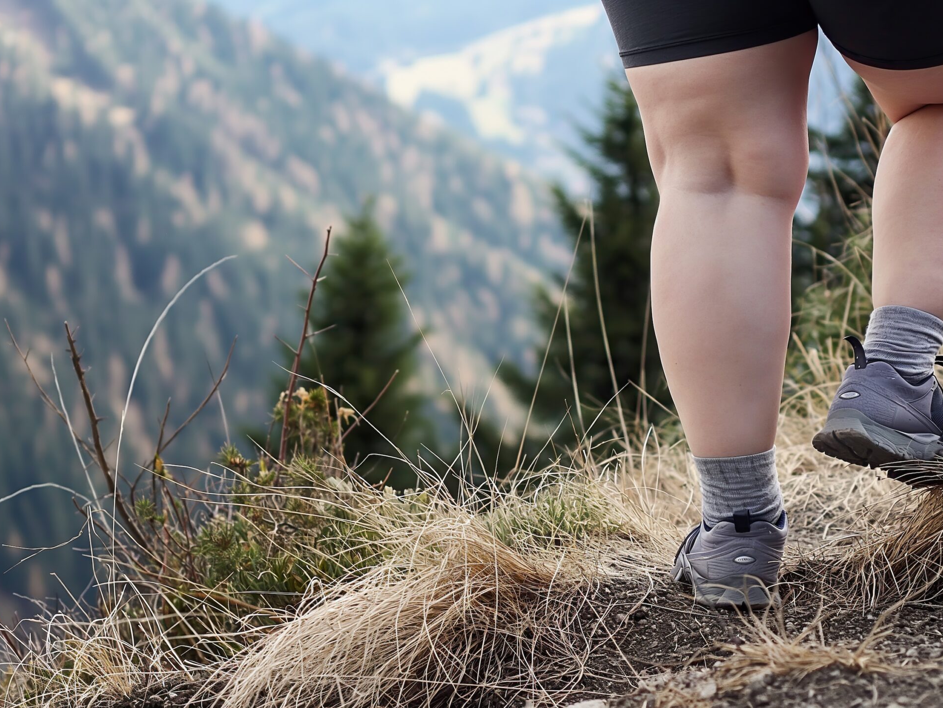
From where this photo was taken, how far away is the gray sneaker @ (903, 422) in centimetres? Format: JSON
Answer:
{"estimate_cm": 114.4}
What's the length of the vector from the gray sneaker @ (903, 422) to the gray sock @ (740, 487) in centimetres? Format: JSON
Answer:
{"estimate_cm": 18.3}
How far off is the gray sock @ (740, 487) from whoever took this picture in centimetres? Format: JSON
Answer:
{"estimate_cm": 118.1}
